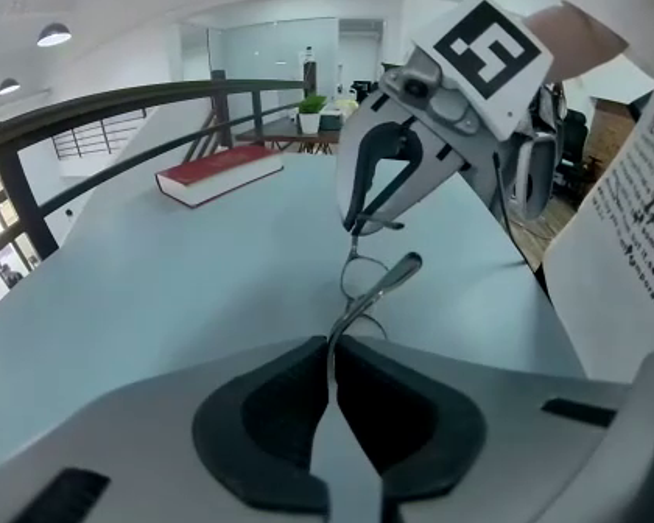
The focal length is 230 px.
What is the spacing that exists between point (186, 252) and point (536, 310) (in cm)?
48.8

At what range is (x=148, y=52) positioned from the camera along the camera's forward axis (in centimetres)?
248.9

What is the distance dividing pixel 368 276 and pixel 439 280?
3.66 inches

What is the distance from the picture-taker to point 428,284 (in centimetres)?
28.2

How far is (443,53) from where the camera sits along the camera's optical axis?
10.6 cm

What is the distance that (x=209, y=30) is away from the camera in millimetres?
3068

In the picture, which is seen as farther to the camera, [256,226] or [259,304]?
[256,226]

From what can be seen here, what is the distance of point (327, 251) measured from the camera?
1.095 ft

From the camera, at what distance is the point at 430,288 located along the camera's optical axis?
27.5 centimetres

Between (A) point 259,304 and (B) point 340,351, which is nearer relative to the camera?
(B) point 340,351

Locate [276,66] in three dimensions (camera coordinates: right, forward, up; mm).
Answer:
(-1095, 3827, 4042)

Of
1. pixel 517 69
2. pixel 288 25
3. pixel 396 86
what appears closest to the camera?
pixel 517 69

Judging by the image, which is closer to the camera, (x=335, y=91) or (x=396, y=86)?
(x=396, y=86)

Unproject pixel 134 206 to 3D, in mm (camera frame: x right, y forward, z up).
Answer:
(-443, 441, 113)

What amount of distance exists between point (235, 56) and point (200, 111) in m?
2.20

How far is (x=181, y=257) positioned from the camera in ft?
1.04

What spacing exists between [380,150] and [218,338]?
0.791 feet

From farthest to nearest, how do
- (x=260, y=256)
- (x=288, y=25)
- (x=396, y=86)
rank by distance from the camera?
(x=288, y=25) > (x=260, y=256) > (x=396, y=86)

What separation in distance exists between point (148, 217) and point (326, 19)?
5.39m

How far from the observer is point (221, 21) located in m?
3.02

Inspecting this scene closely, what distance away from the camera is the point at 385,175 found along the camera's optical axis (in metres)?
0.56

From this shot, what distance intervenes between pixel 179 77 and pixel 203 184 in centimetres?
489.1

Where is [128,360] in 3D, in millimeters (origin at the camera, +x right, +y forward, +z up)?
(-200, 193, -107)
